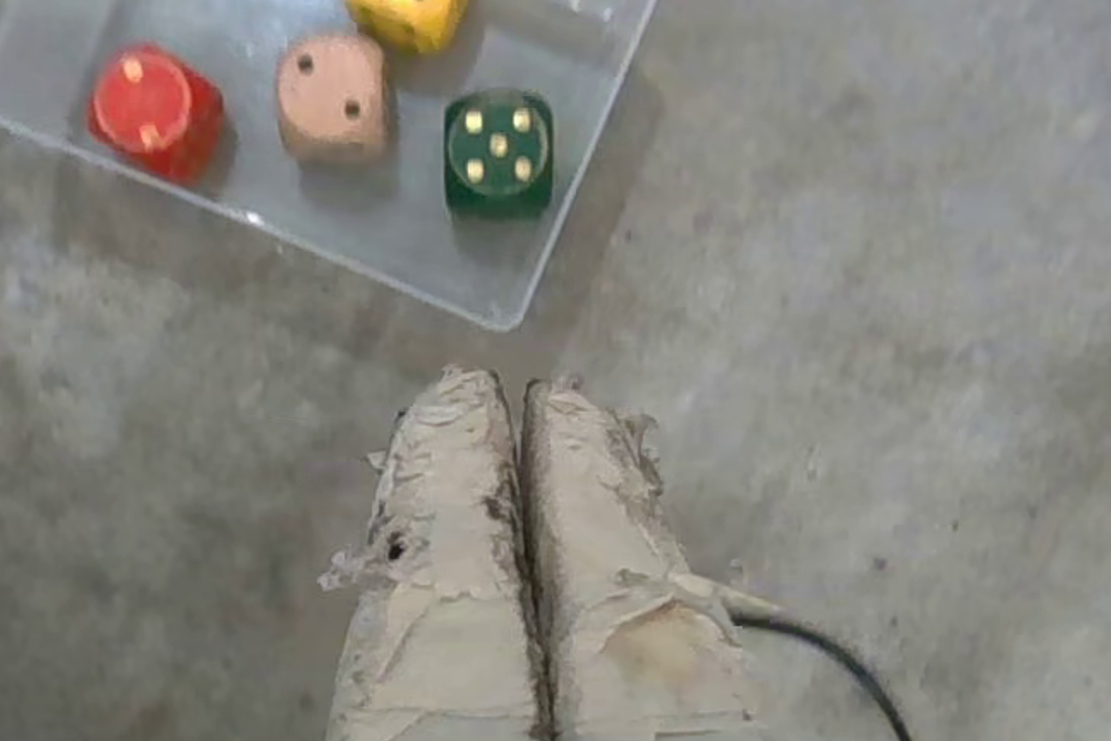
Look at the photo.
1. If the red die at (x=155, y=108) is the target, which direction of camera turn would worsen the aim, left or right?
Right
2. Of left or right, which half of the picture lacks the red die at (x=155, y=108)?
Right
